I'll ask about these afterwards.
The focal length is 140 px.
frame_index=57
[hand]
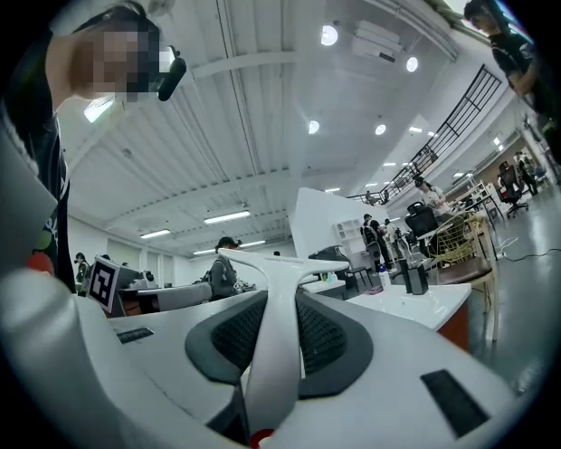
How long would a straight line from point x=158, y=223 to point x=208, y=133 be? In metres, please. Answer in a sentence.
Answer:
Point x=158, y=223 and point x=208, y=133 are 3.23 metres apart.
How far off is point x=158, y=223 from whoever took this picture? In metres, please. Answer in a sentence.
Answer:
The camera is separated from point x=158, y=223 by 3.16 metres.
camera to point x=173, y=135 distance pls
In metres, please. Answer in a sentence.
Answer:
From the viewpoint of this photo, point x=173, y=135 is 1.33 metres away.
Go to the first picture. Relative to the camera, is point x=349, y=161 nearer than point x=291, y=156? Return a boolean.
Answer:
False
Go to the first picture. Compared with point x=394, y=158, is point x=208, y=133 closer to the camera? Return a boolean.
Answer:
True
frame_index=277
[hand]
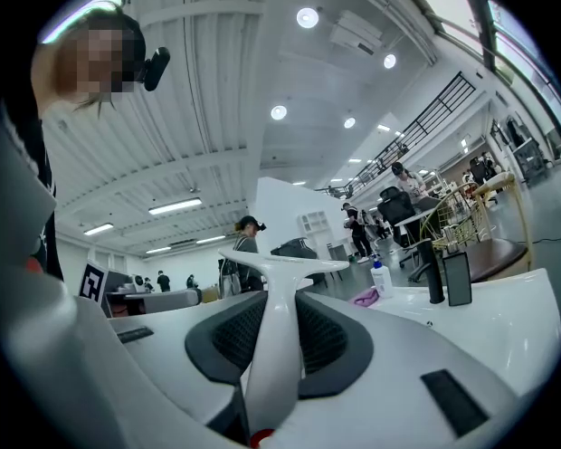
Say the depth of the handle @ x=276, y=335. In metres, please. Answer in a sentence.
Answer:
Measured from the camera, the handle @ x=276, y=335 is 0.08 metres away.
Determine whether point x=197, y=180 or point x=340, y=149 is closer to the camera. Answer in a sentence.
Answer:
Of the two, point x=197, y=180 and point x=340, y=149, the one nearest the camera is point x=197, y=180.
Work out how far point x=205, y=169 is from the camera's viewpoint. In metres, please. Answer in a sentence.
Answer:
Point x=205, y=169 sits 2.19 metres from the camera.
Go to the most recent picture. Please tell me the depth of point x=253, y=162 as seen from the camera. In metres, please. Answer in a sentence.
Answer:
The distance between the camera and point x=253, y=162 comes out to 2.12 metres.
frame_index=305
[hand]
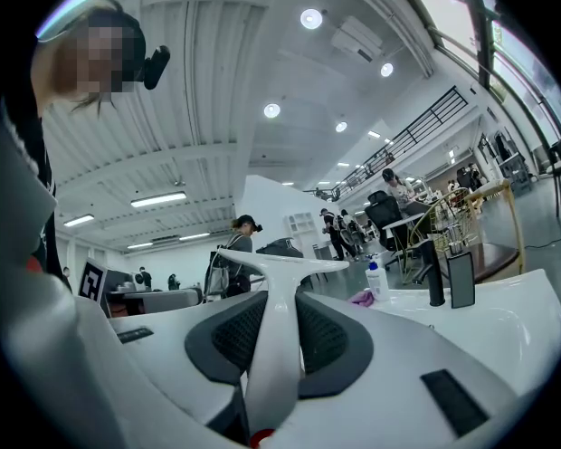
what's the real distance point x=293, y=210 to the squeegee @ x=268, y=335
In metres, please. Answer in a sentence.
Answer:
Going straight from point x=293, y=210 to the squeegee @ x=268, y=335 covers 4.26 metres.
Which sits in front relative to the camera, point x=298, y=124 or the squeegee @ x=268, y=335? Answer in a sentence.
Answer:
Checking point x=298, y=124 against the squeegee @ x=268, y=335, the one with less depth is the squeegee @ x=268, y=335.
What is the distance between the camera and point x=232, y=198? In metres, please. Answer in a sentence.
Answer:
Along the camera's viewing axis, point x=232, y=198 is 3.60 metres out.
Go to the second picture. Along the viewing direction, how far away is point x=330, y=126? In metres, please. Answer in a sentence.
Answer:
Point x=330, y=126 lies at roughly 5.06 metres from the camera.
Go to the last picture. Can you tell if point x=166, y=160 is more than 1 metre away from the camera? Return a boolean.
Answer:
True
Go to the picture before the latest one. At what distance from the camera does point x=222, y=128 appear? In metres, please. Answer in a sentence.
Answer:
The distance between the lens and point x=222, y=128 is 1.55 metres.
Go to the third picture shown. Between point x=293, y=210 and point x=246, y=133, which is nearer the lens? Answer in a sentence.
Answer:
The nearer to the camera, of point x=246, y=133 and point x=293, y=210, is point x=246, y=133.
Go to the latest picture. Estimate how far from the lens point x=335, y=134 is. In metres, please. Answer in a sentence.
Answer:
From the lens, point x=335, y=134 is about 5.54 metres away.
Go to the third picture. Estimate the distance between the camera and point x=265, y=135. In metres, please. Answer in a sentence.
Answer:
The depth of point x=265, y=135 is 5.00 metres.
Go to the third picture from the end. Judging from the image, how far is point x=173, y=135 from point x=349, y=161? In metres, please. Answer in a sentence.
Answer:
Point x=173, y=135 and point x=349, y=161 sit about 7.76 metres from each other.
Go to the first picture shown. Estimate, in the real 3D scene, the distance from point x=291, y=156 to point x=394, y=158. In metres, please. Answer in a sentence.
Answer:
A straight line from point x=291, y=156 to point x=394, y=158 would be 7.86 metres long.
